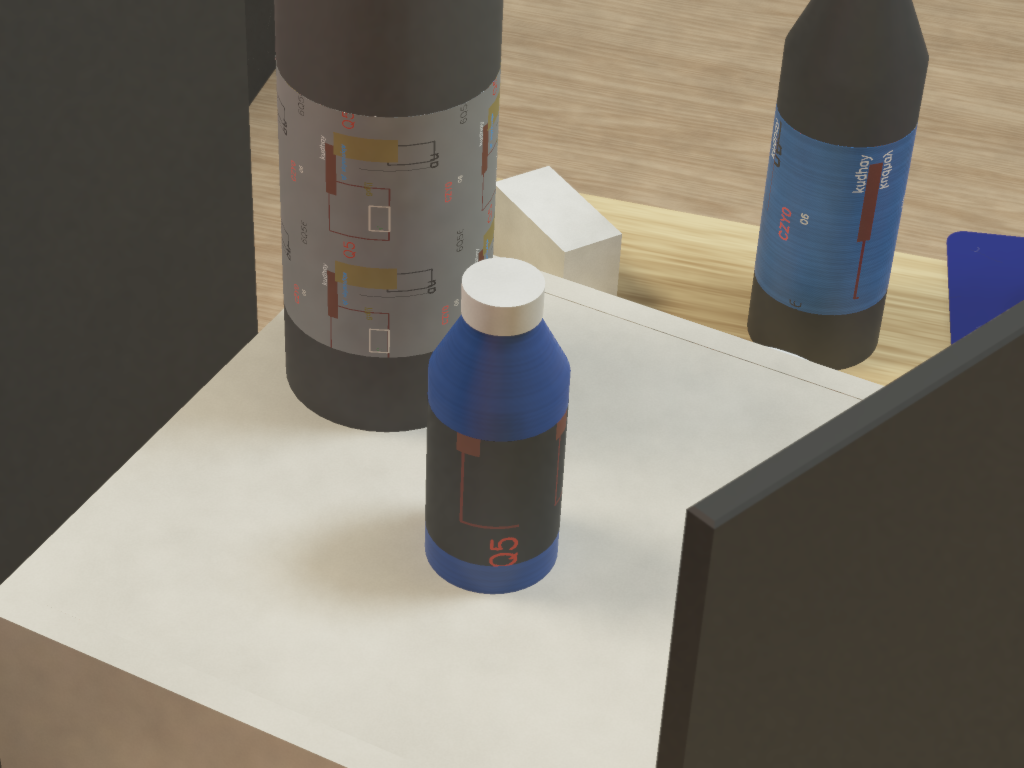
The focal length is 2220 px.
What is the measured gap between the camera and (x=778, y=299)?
4.057 ft

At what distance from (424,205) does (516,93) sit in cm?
217.8

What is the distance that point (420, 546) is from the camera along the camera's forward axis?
0.878 metres

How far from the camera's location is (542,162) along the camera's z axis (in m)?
2.886

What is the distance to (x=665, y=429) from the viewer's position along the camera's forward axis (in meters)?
0.940

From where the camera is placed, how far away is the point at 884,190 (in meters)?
1.184

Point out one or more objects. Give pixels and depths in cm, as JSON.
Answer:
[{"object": "bottle", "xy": [496, 435], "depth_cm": 80.8}]

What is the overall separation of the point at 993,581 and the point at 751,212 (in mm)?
2268

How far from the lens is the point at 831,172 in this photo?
117.2cm

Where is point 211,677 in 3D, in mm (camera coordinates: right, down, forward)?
(-111, 108, 818)

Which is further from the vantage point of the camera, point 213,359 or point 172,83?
point 213,359

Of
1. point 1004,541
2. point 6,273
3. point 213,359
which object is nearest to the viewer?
point 1004,541

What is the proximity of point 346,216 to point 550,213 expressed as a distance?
1.375ft

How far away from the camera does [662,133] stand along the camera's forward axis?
295.2cm

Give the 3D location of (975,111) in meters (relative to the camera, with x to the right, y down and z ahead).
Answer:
(0.632, -0.372, 3.026)

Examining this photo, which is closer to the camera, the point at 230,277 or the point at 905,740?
the point at 905,740

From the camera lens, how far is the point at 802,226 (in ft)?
3.935

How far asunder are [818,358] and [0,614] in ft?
1.833
